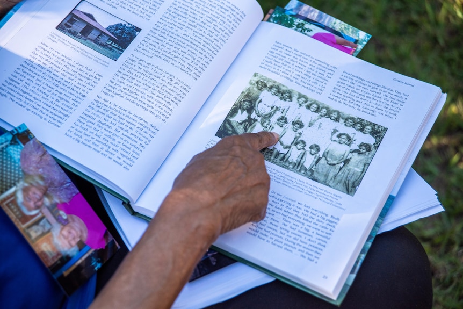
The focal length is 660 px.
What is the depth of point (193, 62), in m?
0.665
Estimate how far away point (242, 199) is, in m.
0.587
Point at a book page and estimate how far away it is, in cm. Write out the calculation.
Position in the image: (300, 191)
Edges: (281, 274), (332, 49)
Apparent size = sqrt((332 - 281)^2 + (274 - 49)^2) = 231 px
Physical size: about 22.7 cm
Depth = focal length * physical size / apparent size = 660 * 22.7 / 231 = 64.9 cm
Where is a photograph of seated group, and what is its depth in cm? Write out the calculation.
Position in the image: (305, 133)
Edges: (236, 100), (368, 163)
Apparent size = sqrt((368 - 236)^2 + (163 - 100)^2) = 146 px
Physical size: about 14.5 cm
Depth = focal length * physical size / apparent size = 660 * 14.5 / 146 = 65.5 cm
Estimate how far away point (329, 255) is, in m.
0.595
